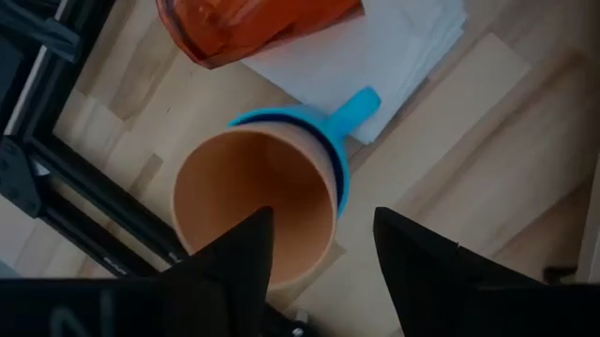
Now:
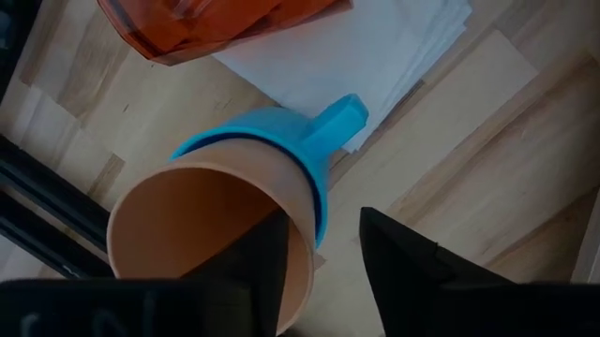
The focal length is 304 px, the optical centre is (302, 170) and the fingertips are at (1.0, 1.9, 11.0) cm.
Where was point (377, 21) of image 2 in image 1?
[386, 27]
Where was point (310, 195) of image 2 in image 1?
[333, 173]
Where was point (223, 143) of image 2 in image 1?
[262, 122]
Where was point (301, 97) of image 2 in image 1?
[320, 96]
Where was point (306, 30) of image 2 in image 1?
[323, 38]
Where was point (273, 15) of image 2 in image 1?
[298, 23]
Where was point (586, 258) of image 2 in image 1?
[589, 245]
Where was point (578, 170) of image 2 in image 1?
[576, 158]
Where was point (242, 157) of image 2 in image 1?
[279, 128]
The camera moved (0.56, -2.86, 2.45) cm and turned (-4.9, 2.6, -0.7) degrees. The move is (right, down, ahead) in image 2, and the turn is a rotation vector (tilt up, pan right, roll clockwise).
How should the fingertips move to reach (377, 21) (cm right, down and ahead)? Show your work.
Same point in image 1: (386, 27)
Lens distortion: small
Without the rotation = (386, 27) rotated by (4.9, -2.6, 0.7) degrees = (377, -3)
Disparity in y = -3 - 21 = -24 px
Pixels from centre = -3 - 170 = -173 px
Depth = (focal length * move down - pixels from centre * move ahead) / disparity = (304 * (-2.86) - (-173) * 2.45) / (-24) = (-869.44 - (-423.85)) / (-24) = -445.59 / (-24) = 18.6 cm
Right of the camera = (x - centre x) * depth / focal length = (377 - 302) * 18.6 / 304 = 4.6 cm
Down from the camera = (y - centre y) * depth / focal length = (21 - 170) * 18.6 / 304 = -9.1 cm
Offset = (right, down, depth) - fingertips = (4.6, -9.1, 18.6) - (1.0, 1.9, 11.0) = (3.6, -11.0, 7.6) cm
Is that point where the fingertips would close? no
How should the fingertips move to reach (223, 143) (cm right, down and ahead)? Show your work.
Same point in image 1: (262, 122)
Lens distortion: small
Without the rotation = (262, 122) rotated by (4.9, -2.6, 0.7) degrees = (248, 94)
Disparity in y = 94 - 143 = -49 px
Pixels from centre = 94 - 170 = -76 px
Depth = (focal length * move down - pixels from centre * move ahead) / disparity = (304 * (-2.86) - (-76) * 2.45) / (-49) = (-869.44 - (-186.2)) / (-49) = -683.24 / (-49) = 13.9 cm
Right of the camera = (x - centre x) * depth / focal length = (223 - 302) * 13.9 / 304 = -3.6 cm
Down from the camera = (y - centre y) * depth / focal length = (143 - 170) * 13.9 / 304 = -1.2 cm
Offset = (right, down, depth) - fingertips = (-3.6, -1.2, 13.9) - (1.0, 1.9, 11.0) = (-4.6, -3.1, 2.9) cm
Is that point where the fingertips would close? no
